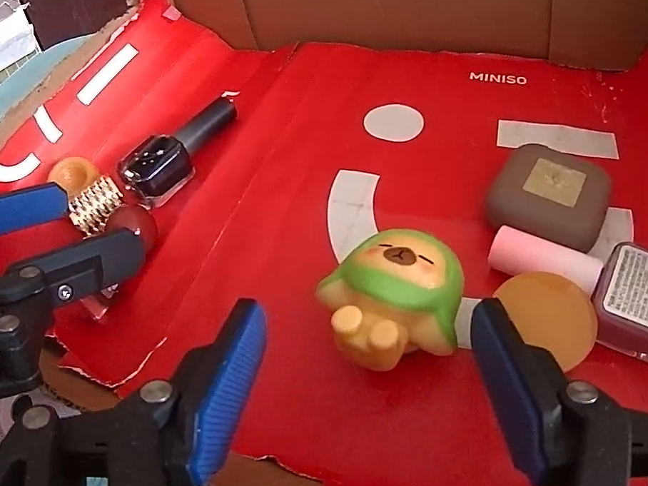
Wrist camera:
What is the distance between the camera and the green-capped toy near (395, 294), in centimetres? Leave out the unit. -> 12.2
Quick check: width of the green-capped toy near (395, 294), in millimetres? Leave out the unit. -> 41
